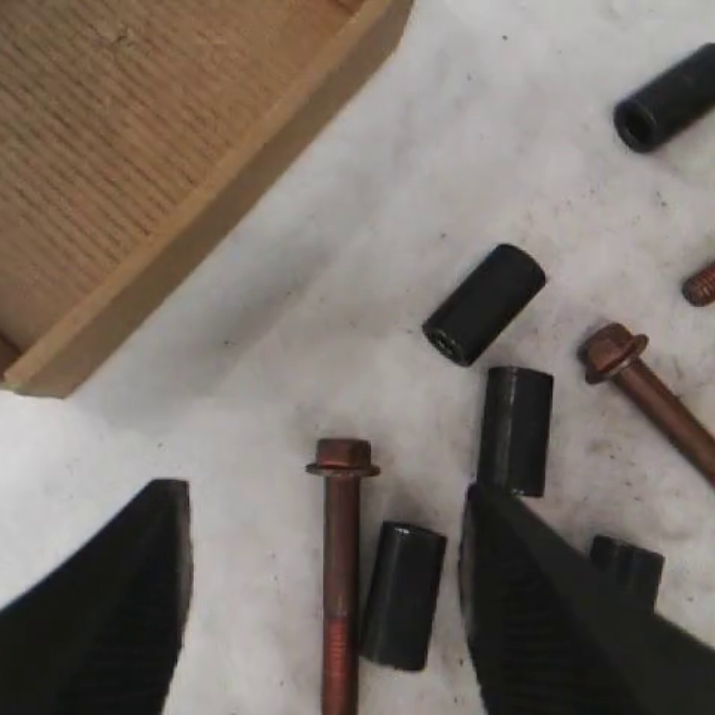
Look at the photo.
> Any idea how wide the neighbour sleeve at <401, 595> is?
0.017 m.
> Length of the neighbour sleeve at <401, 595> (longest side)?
0.035 m.
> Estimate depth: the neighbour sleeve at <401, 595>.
0.189 m.
